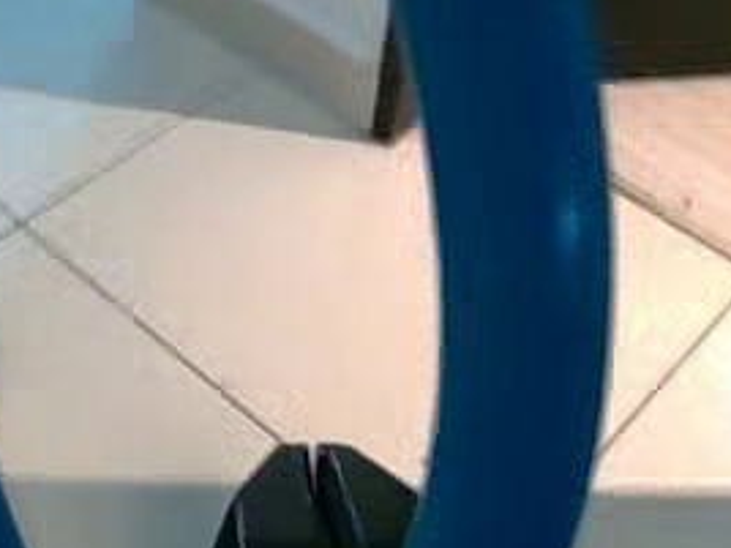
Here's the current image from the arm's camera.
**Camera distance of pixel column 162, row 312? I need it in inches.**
38.6 in.

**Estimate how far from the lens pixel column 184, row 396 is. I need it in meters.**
0.931 m.

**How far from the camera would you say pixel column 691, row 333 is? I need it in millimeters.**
1053 mm.

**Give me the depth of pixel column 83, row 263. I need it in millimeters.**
1001 mm.

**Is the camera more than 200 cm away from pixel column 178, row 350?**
No.

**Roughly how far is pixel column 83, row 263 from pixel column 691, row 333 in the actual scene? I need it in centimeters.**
56.1 cm.

